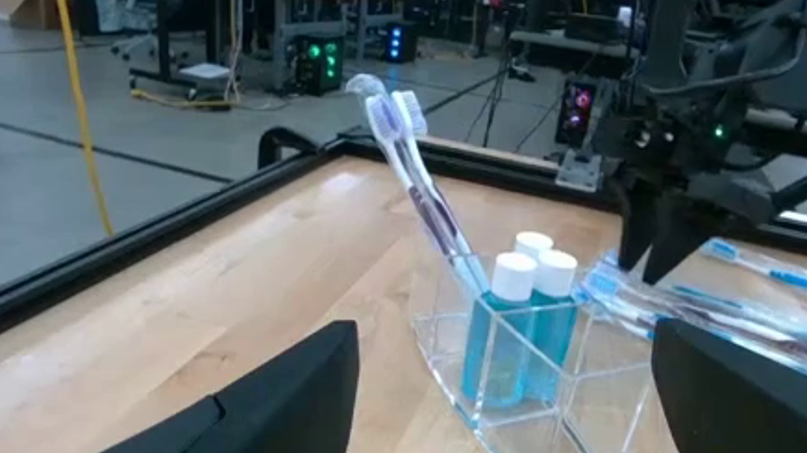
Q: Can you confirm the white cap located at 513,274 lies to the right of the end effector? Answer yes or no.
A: yes
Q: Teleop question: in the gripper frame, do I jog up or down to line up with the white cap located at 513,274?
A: down
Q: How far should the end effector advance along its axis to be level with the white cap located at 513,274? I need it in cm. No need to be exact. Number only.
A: 20
